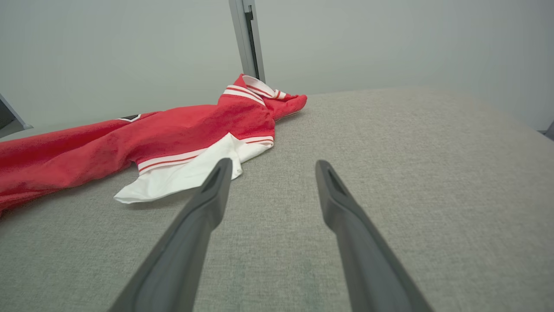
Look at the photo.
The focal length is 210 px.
> The surface at x=465, y=57 and the surface at x=196, y=60: distance?
30.8 inches
> Under 5 inches from the camera, the surface at x=494, y=177?
no
> What's the distance to the surface at x=123, y=173 from the camera position?
9.9 inches
> Can you see whether the surface at x=465, y=57 or the surface at x=453, y=184 is farther from the camera?
the surface at x=465, y=57
> Find the depth of the surface at x=196, y=60.
24.9 inches
> How much distance separates the camera from the surface at x=51, y=98?
29.2 inches
> How far back from the lens is the surface at x=444, y=164?
8.3 inches
